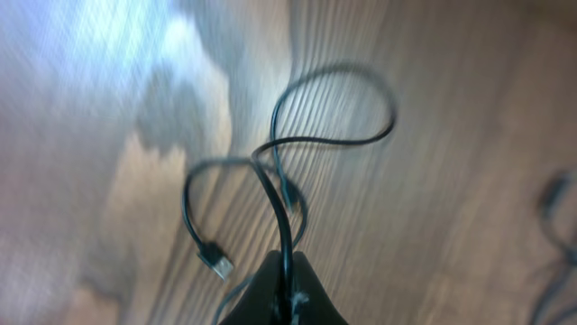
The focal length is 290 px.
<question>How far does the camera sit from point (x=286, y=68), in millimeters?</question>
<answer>Roughly 232 millimeters from the viewpoint.</answer>
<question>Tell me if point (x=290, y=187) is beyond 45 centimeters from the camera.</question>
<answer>No</answer>
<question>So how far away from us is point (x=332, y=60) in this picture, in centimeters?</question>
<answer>23.5 centimeters or so.</answer>
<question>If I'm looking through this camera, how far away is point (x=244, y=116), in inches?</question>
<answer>It's about 9.1 inches away.</answer>
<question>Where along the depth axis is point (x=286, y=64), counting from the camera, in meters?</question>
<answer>Around 0.232 meters.</answer>
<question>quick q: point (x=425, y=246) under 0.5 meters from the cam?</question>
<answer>Yes</answer>
